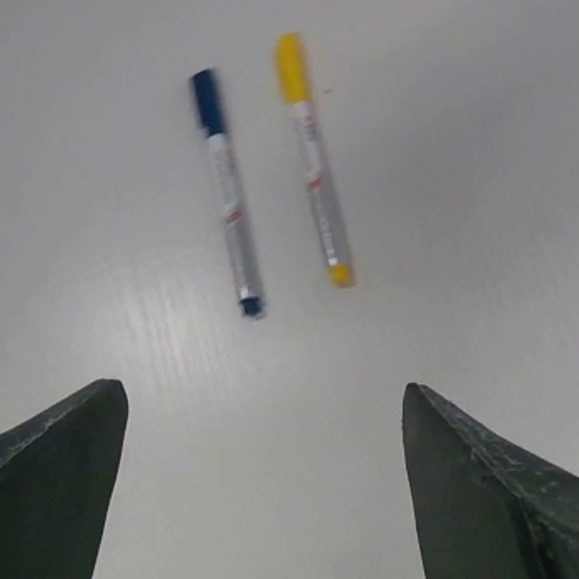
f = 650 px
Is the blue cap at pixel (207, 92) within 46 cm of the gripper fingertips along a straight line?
yes
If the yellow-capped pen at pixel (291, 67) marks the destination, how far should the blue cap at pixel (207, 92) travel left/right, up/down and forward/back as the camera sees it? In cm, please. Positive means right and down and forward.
(4.6, -1.1, -0.6)
